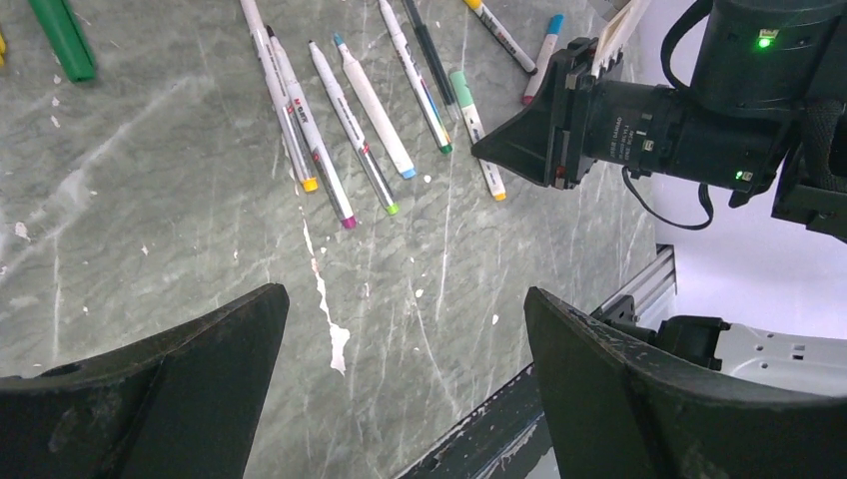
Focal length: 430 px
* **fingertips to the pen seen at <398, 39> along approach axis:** 24.4 centimetres.
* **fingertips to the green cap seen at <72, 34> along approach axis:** 11.6 centimetres.
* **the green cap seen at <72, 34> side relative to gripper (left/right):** Left.
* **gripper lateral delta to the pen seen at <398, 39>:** Left: 1.5 centimetres.
